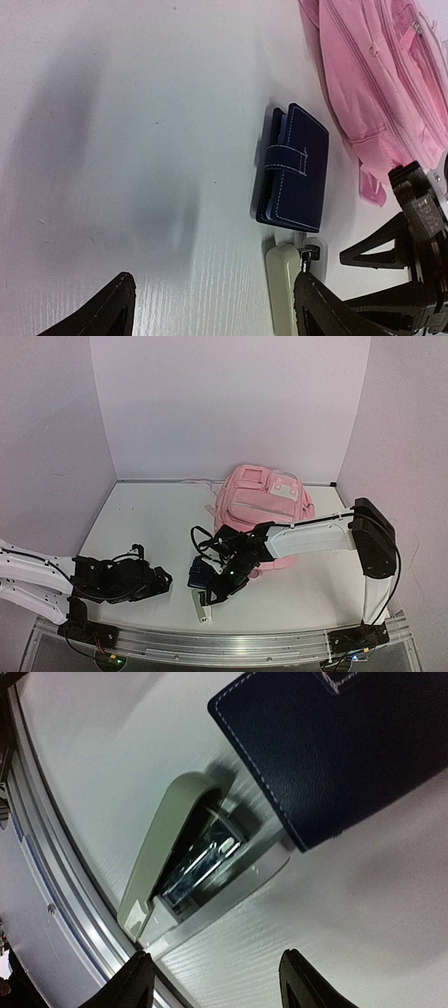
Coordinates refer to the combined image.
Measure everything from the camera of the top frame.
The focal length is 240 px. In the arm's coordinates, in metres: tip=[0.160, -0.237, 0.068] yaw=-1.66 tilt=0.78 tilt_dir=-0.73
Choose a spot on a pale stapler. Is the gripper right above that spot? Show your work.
Pale stapler: pixel (283, 294)
Where the gripper would land: (165, 251)
Gap right in the image: about 0.092 m
Gap up in the image: about -0.045 m
Image right, in the arm's axes = (cos(yaw), sin(yaw)) = (cos(-1.66), sin(-1.66)) = (-0.089, -0.996)
Image up, in the arm's axes = (-sin(yaw), cos(yaw)) = (0.996, -0.089)
Move = gap right * image right + gap up * image up = 0.092 * (-0.089, -0.996) + (-0.045) * (0.996, -0.089) = (-0.053, -0.088) m
Target = tip + move = (0.160, -0.237) + (-0.053, -0.088) = (0.107, -0.325) m
Distance to move = sqrt((-0.053)^2 + (-0.088)^2) = 0.103 m
Lined up (within 0.02 m)? 0.103 >= 0.02, so no
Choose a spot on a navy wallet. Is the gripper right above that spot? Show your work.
Navy wallet: pixel (294, 168)
Where the gripper would land: (165, 251)
Gap right in the image: about 0.099 m
Gap up in the image: about 0.062 m
Image right, in the arm's axes = (cos(yaw), sin(yaw)) = (cos(-1.66), sin(-1.66)) = (-0.089, -0.996)
Image up, in the arm's axes = (-sin(yaw), cos(yaw)) = (0.996, -0.089)
Move = gap right * image right + gap up * image up = 0.099 * (-0.089, -0.996) + 0.062 * (0.996, -0.089) = (0.053, -0.104) m
Target = tip + move = (0.160, -0.237) + (0.053, -0.104) = (0.213, -0.341) m
Distance to move = sqrt(0.053^2 + (-0.104)^2) = 0.117 m
Lined up (within 0.02 m)? 0.117 >= 0.02, so no
